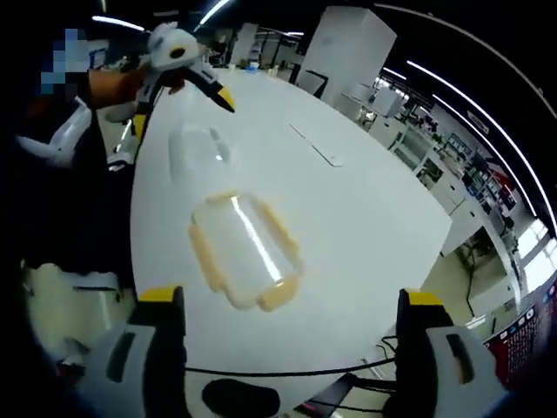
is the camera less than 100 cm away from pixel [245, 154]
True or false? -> True
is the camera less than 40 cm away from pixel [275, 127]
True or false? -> False
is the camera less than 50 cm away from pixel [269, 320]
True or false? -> True
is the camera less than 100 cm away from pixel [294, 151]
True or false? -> True
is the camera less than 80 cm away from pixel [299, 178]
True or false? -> True
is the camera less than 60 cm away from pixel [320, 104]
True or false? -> False
